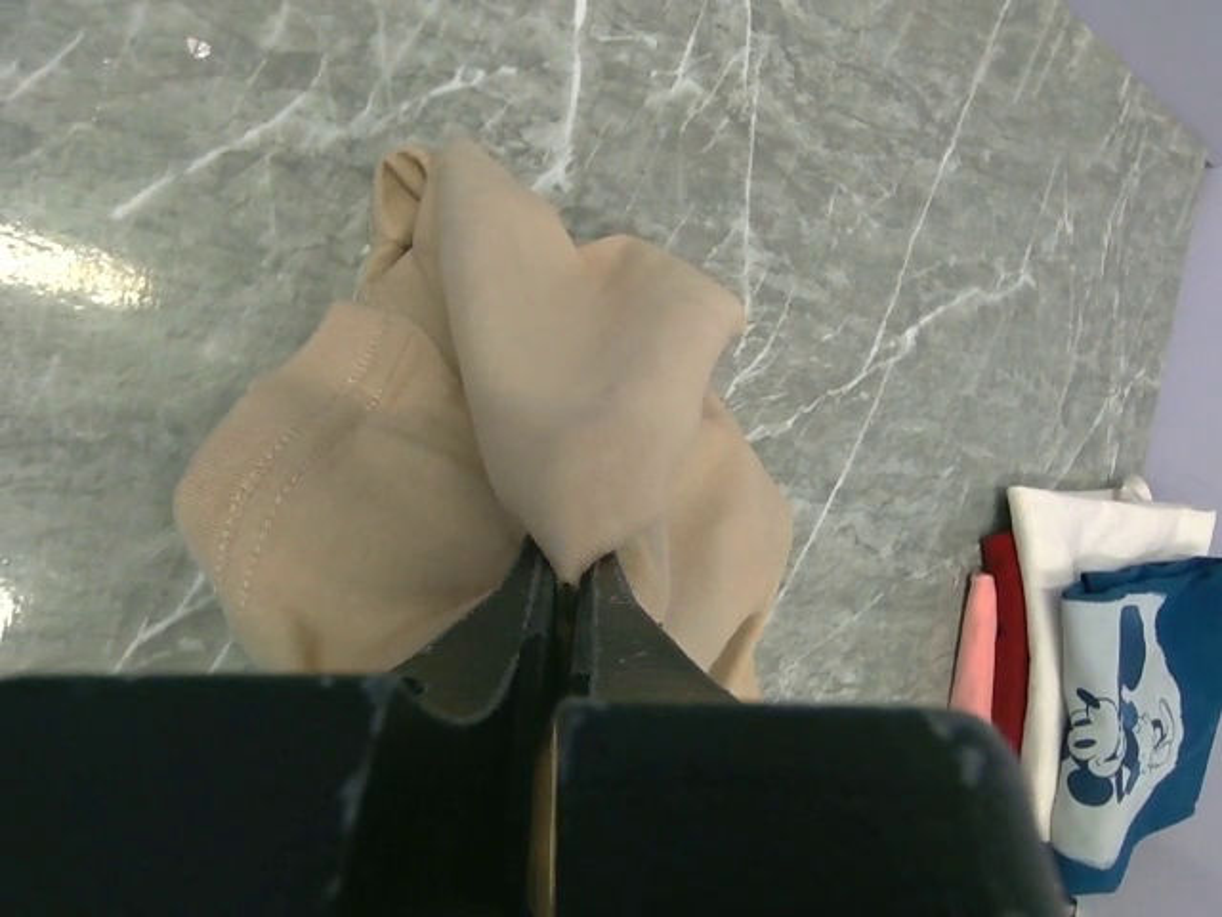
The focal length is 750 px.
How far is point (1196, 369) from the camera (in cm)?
68.3
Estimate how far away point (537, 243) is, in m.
0.216
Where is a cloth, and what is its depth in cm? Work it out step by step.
Position in the image: (1138, 625)
Edges: (1133, 850), (1145, 565)
Apparent size = √((1145 − 1133)² + (850 − 565)²) = 285 px
True size ≈ 20.2 cm
Depth = focal length × true size ÷ apparent size = 750 × 20.2 ÷ 285 = 53.2 cm
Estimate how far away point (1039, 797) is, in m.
0.503
